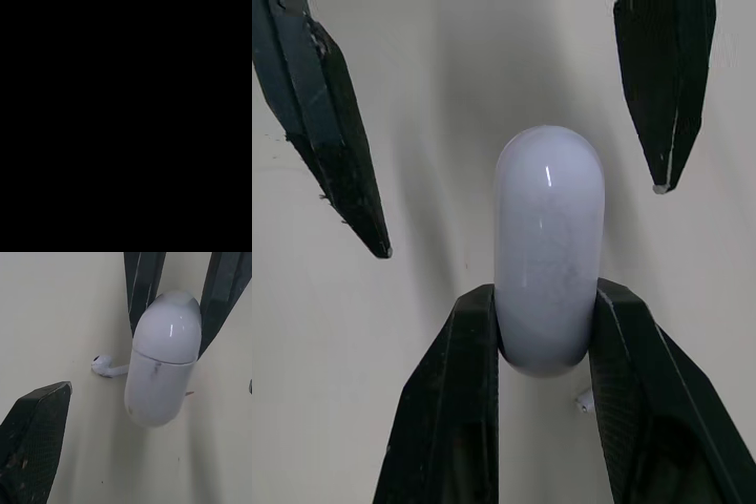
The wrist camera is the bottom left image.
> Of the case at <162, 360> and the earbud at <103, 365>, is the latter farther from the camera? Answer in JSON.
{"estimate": true}
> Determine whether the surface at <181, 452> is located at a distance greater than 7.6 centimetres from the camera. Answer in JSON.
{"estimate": true}
